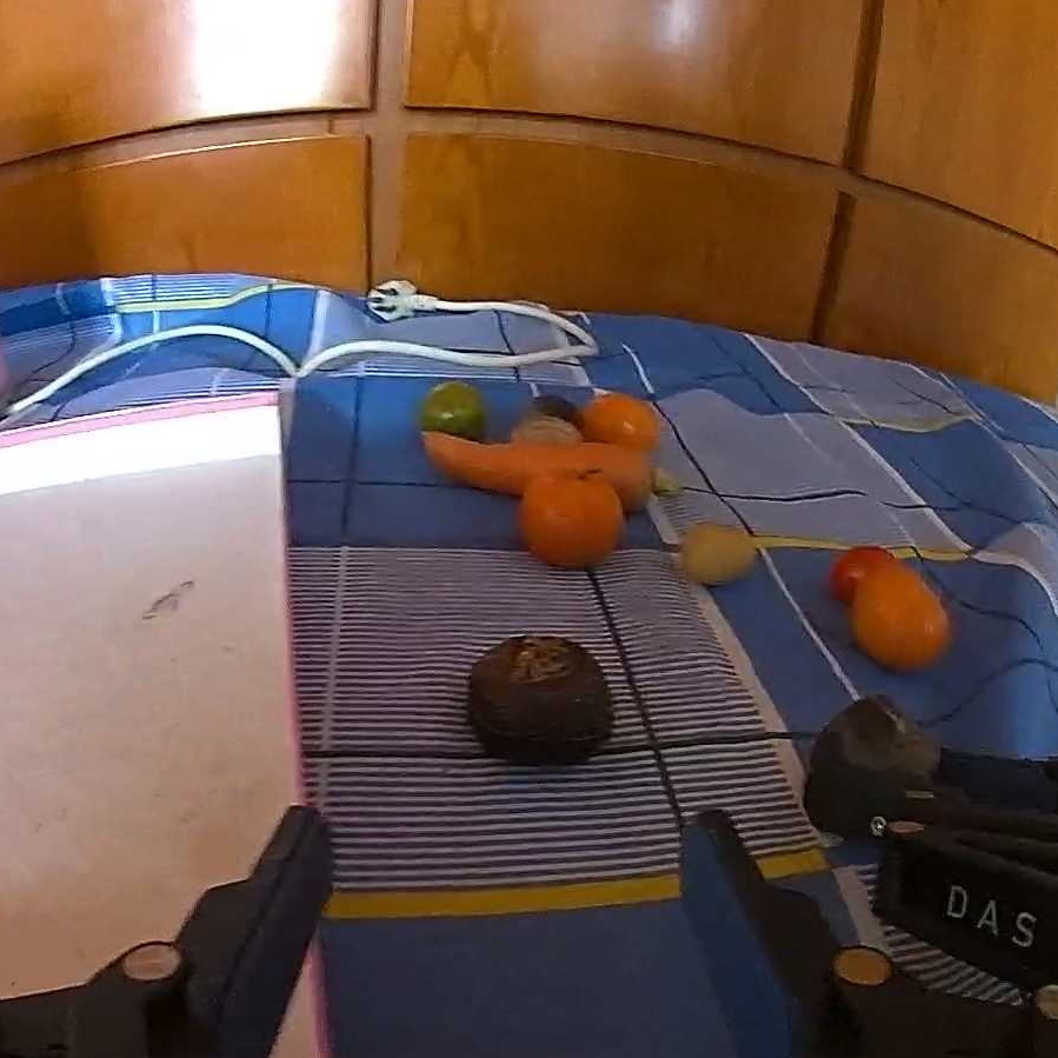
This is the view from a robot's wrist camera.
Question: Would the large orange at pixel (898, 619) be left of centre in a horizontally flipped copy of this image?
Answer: yes

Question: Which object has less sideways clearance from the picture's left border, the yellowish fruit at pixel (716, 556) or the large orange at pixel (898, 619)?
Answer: the yellowish fruit

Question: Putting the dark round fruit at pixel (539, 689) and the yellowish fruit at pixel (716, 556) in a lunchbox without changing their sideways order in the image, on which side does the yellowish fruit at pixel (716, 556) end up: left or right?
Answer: right

